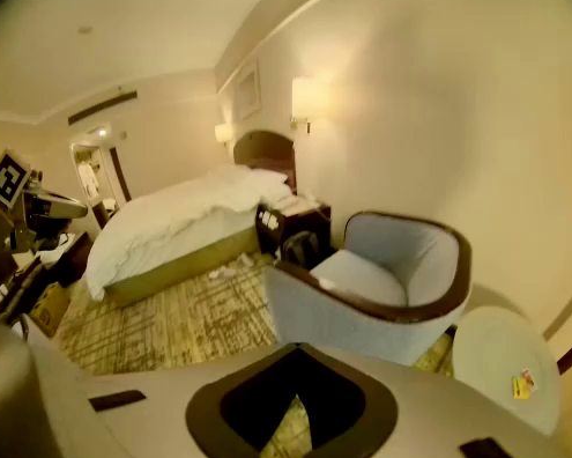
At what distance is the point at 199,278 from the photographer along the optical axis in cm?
147.3

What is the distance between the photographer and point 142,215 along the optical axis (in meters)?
1.35

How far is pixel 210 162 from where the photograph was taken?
2.65 metres

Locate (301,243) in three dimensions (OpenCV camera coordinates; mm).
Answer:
(94, 91, 1090)

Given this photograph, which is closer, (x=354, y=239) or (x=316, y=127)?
(x=354, y=239)

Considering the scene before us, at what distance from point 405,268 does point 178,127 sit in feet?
10.39

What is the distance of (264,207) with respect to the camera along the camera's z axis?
146.6 cm

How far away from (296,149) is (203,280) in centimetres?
140.5

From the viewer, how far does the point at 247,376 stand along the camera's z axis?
0.197ft

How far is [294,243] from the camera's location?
1074mm

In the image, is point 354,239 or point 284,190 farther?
point 284,190

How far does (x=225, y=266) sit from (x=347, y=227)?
1155 mm

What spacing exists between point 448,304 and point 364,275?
1.828 ft

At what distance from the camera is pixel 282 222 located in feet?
4.01

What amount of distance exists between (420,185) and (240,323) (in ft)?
4.42

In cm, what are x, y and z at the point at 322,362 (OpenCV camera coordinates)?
(1.8, 6.5, 7.0)

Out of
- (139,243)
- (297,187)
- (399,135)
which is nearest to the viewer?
(399,135)

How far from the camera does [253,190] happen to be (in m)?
1.53

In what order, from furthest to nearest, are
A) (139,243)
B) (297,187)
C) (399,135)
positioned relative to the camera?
(297,187) > (139,243) > (399,135)

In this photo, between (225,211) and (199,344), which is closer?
(199,344)

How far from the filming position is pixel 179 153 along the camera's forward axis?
2.39 metres

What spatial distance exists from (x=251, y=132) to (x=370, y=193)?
170.0 cm

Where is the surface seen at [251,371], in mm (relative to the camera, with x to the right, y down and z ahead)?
(-17, 65, 64)
